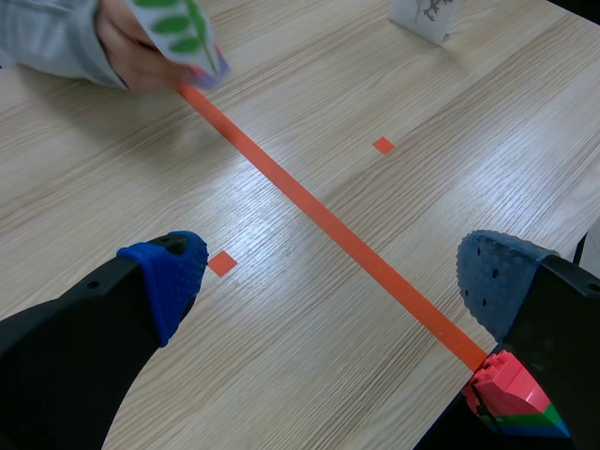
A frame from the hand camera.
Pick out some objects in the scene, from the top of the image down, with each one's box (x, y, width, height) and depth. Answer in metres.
1. orange tape strip: [180, 86, 308, 285]; 0.314 m
2. orange square sticker: [373, 137, 23, 18]; 0.406 m
3. orange square sticker: [208, 251, 29, 27]; 0.329 m
4. red toy brick: [462, 351, 87, 65]; 0.254 m

